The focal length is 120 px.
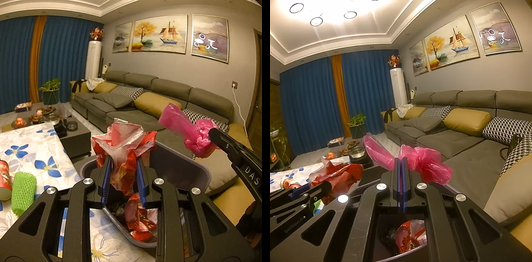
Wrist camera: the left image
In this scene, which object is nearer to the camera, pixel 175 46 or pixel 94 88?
pixel 175 46

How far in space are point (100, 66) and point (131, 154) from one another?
3.56m

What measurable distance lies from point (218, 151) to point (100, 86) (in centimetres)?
229.4

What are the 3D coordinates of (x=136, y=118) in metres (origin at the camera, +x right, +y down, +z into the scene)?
(0.061, -0.141, 1.443)

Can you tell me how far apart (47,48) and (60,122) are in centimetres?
270.0

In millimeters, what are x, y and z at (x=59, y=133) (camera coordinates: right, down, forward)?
(-545, 25, 822)

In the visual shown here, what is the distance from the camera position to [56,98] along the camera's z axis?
1.05 meters

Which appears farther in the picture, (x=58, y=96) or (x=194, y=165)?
(x=58, y=96)

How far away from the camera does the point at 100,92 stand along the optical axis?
223.1 centimetres

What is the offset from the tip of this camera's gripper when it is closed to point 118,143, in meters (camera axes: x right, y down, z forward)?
(-0.004, -0.019, -0.013)

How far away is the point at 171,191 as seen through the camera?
66mm

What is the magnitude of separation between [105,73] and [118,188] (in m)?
3.09

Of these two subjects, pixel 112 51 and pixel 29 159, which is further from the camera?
pixel 112 51

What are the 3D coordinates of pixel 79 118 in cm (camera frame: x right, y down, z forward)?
(-94.6, -22.1, 213.9)

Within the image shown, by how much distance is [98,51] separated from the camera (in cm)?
265.5

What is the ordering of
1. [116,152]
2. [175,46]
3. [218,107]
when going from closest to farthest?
1. [116,152]
2. [218,107]
3. [175,46]

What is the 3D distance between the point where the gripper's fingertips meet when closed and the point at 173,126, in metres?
0.09

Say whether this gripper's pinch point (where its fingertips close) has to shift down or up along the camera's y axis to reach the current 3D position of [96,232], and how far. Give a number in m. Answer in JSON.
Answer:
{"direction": "down", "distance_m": 0.154}

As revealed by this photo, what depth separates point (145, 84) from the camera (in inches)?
76.58

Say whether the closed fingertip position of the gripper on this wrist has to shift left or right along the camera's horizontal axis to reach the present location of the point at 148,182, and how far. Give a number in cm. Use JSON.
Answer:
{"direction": "right", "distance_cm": 2.0}

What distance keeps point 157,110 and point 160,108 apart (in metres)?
0.05

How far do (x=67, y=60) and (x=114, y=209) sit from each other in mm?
3411

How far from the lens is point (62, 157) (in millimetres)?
318

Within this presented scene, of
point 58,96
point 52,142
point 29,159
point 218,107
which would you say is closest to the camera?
point 29,159

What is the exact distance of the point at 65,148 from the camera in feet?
2.81

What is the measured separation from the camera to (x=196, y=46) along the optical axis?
134.3 centimetres

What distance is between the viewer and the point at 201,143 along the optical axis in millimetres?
152
